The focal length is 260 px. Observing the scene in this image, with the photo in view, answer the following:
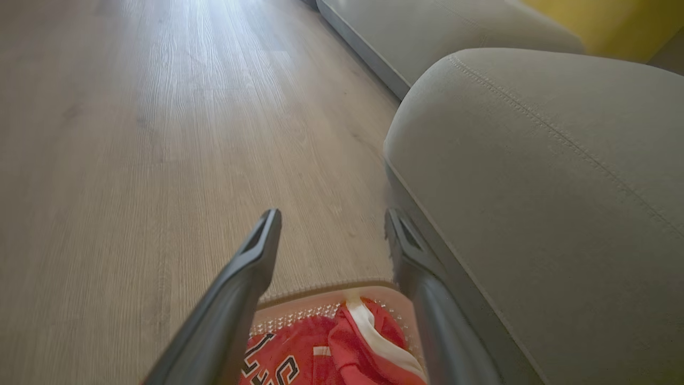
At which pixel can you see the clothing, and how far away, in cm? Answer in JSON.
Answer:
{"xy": [320, 353], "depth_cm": 31.2}

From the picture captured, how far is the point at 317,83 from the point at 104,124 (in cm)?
62.8

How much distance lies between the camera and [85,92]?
68.2 cm

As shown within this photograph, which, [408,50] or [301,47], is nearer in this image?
[408,50]

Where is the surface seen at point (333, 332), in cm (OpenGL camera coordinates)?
(-0.8, -16.4, -29.1)

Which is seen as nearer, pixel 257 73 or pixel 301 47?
pixel 257 73

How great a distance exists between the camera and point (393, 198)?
0.636 metres

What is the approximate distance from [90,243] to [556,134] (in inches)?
27.77

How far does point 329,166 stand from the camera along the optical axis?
0.664m

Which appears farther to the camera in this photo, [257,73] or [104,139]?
[257,73]

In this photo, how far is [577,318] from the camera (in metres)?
0.275

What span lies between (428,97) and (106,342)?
1.970 feet

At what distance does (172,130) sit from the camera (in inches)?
25.46

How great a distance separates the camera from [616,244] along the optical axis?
247mm

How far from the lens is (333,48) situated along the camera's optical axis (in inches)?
46.73

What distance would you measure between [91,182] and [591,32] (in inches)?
55.88

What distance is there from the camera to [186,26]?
1.070 meters

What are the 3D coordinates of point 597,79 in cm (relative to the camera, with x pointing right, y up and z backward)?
(38.0, 15.5, -36.8)
